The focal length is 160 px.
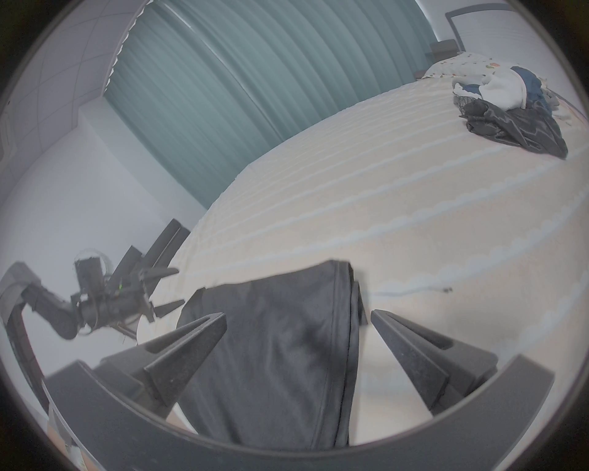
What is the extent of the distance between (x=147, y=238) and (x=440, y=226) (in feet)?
9.00

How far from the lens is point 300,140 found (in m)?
0.79

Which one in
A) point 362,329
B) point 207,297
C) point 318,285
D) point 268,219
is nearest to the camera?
point 362,329

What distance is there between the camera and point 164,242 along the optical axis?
1.72m

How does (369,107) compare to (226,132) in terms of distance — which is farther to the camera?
(226,132)

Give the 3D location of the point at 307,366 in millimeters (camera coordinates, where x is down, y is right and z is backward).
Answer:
(110, 12, -111)

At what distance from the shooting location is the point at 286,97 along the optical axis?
3.592 feet

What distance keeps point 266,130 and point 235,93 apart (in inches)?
18.24

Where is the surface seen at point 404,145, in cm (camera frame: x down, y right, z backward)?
(-18.1, 22.2, -25.2)

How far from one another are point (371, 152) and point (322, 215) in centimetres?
19.8

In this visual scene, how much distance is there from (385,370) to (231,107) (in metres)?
1.84

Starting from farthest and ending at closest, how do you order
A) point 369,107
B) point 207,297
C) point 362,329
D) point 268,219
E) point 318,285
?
point 369,107 > point 268,219 > point 207,297 > point 318,285 > point 362,329

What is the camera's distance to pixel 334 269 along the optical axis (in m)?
0.16

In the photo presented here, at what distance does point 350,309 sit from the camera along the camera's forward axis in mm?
127

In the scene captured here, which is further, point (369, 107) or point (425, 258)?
point (369, 107)

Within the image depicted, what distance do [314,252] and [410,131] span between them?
36.2cm

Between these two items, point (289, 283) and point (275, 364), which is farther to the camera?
point (289, 283)

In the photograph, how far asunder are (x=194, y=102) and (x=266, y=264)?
1902mm

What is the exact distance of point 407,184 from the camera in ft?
0.63

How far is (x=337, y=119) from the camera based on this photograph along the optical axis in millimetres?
731

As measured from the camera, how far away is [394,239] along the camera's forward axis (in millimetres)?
158

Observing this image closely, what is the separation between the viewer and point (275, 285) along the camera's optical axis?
7.92 inches

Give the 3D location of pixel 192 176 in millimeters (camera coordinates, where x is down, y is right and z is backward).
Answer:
(-800, -1370, -1858)
